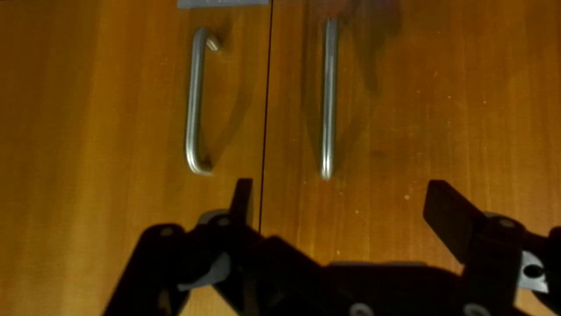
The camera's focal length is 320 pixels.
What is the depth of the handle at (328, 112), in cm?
19.9
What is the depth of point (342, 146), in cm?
22.1
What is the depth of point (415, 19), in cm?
22.4
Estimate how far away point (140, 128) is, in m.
0.250
